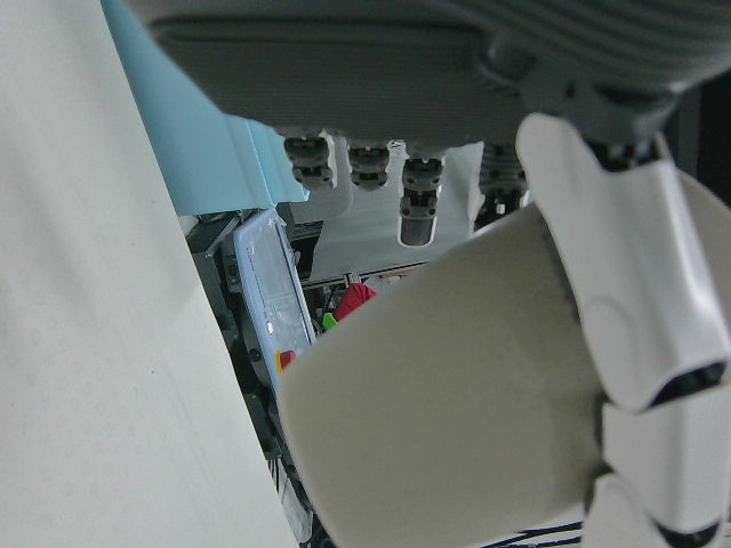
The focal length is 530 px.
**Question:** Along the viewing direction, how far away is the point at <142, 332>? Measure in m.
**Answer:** 0.401 metres

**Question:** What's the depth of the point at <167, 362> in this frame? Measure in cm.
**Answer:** 42.9 centimetres

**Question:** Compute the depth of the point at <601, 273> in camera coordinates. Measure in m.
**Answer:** 0.076 metres

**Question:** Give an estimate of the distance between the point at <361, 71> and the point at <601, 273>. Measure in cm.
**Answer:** 4.7 centimetres

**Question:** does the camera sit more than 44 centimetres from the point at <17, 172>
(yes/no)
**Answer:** no

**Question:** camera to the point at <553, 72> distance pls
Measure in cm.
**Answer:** 7.2 centimetres

